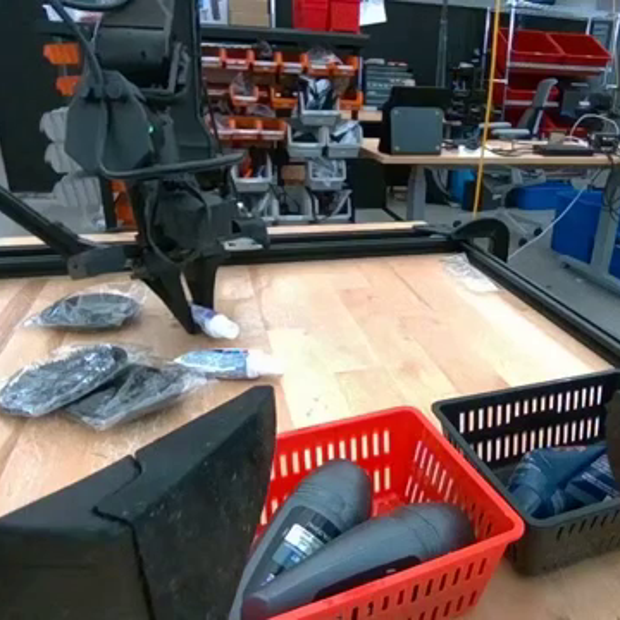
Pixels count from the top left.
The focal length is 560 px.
[INFO] claw tip to the red basket seen at (x=421, y=472) distance: 8.7 inches
